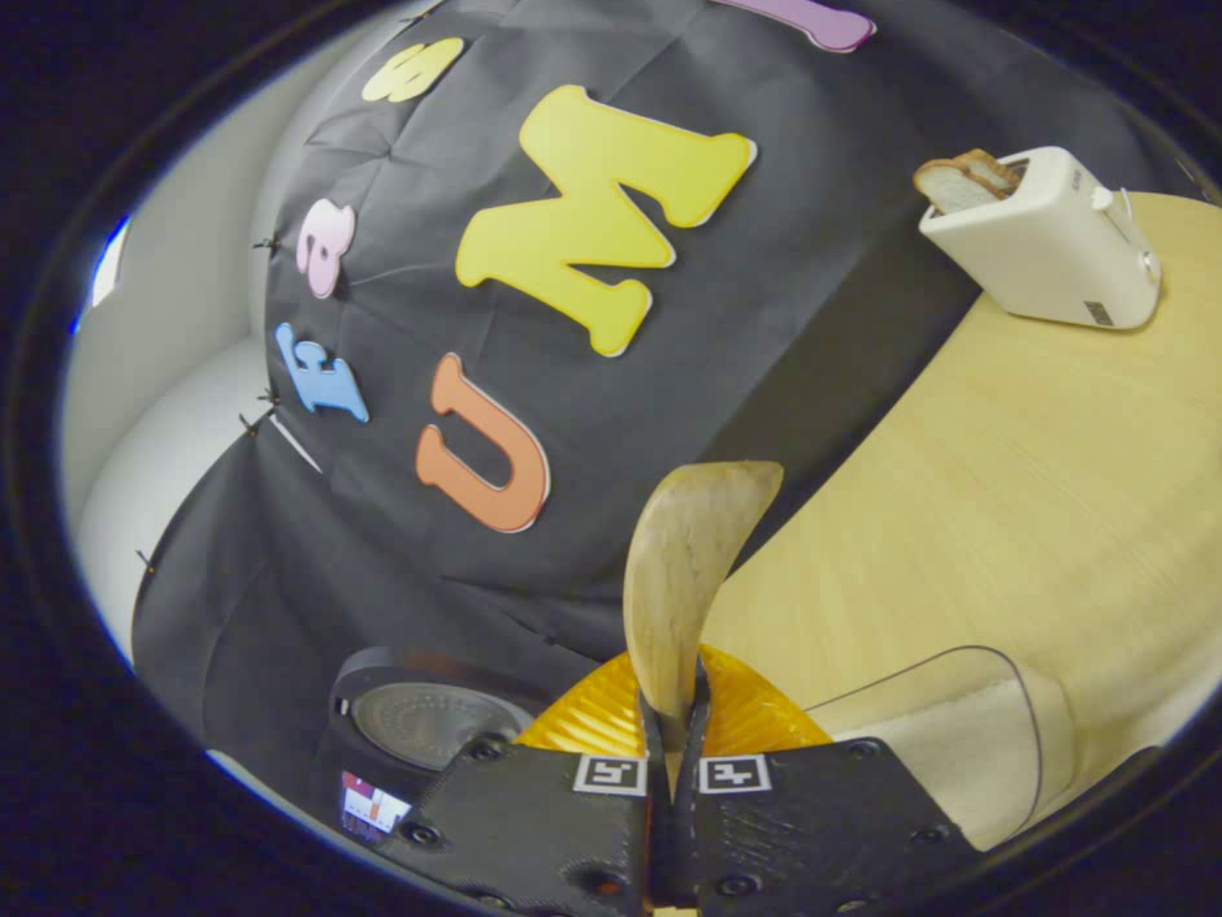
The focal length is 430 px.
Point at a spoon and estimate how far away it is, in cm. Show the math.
Position in the image: (688, 566)
Edge pixels: (628, 555), (718, 591)
Span in pixels = √((718 − 628)² + (591 − 555)²) = 97 px
Physical span ≈ 2.4 cm
Distance = focal length × physical span ÷ span in pixels = 430 × 2.4 ÷ 97 = 10.6 cm
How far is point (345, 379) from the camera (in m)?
0.659
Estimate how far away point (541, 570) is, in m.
0.833
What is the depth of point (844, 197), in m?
0.339
